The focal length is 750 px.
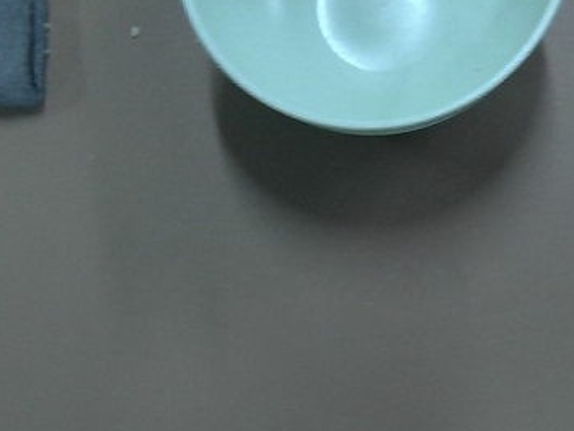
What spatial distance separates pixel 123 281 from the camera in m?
0.319

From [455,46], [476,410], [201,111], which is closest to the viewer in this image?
[476,410]

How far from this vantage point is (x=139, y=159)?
32.6 centimetres

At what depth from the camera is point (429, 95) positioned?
0.294m

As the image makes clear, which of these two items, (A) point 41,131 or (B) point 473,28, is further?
(A) point 41,131

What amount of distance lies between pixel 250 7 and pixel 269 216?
0.264 feet

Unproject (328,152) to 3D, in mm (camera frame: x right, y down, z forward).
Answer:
(17, -25, 311)

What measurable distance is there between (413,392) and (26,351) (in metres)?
0.160

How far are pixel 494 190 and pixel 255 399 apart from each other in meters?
0.127

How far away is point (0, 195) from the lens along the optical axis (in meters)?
0.336

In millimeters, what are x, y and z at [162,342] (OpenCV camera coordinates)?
(-50, 52, 312)

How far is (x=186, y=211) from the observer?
31.8 cm

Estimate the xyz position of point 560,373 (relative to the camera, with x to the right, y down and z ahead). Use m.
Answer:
(0.105, 0.060, 0.277)

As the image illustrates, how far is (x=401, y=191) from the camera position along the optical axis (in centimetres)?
30.2

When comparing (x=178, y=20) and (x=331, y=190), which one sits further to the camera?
(x=178, y=20)

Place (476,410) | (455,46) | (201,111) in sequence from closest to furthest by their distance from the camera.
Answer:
(476,410) < (455,46) < (201,111)

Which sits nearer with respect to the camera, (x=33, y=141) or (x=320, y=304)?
(x=320, y=304)

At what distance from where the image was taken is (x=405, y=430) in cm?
28.6

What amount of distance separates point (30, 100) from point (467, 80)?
0.183 metres

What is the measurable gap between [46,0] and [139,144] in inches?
3.03

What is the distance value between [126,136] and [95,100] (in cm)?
2.1

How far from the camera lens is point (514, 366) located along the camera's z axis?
0.923 feet

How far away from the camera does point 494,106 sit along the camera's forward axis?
0.983ft
